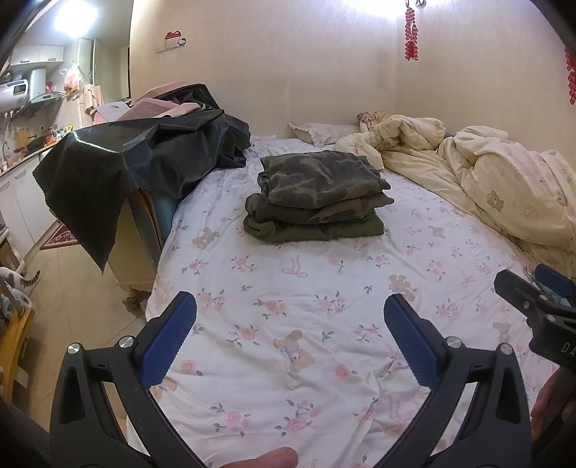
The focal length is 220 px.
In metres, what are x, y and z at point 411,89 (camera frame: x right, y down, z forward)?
(0.945, -1.093, 1.253)

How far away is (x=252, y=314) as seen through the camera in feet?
1.041

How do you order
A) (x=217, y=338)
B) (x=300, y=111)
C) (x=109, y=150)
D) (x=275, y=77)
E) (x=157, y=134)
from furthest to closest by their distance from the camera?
(x=300, y=111) → (x=275, y=77) → (x=157, y=134) → (x=109, y=150) → (x=217, y=338)

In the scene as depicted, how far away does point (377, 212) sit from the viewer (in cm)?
57.4

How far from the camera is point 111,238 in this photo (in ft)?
1.226

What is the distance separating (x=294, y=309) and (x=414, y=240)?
349mm

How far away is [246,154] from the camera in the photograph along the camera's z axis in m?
1.096

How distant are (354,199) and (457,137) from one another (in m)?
0.764

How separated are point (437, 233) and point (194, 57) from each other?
5.372 feet

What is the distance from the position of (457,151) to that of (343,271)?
821mm

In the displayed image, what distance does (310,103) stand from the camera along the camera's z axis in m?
1.397

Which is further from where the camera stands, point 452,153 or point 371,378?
point 452,153

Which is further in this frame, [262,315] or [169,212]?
[169,212]

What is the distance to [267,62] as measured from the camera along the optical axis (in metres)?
1.172

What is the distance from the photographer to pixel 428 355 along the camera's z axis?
60 mm

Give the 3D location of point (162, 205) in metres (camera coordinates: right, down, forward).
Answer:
(-0.263, -0.054, 0.404)

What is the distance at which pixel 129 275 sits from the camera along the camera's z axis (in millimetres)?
703
